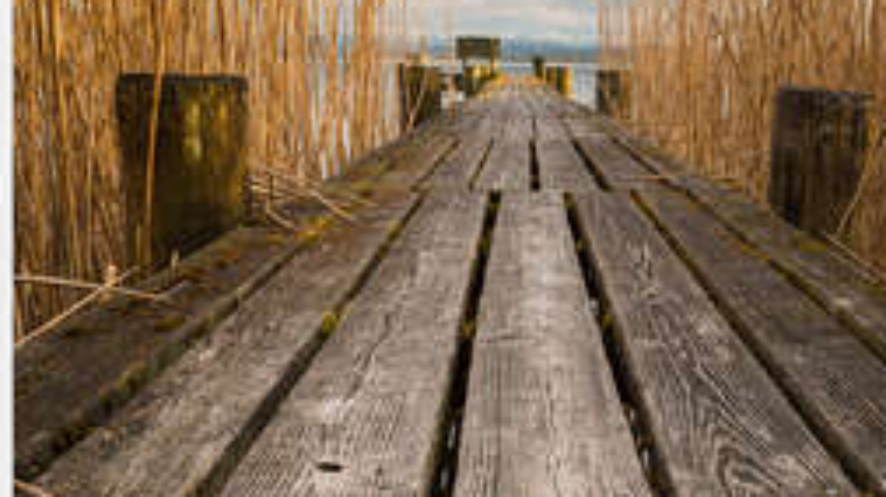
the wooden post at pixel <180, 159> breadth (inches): 8.8
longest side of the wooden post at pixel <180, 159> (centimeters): 33.0
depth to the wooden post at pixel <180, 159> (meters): 2.087
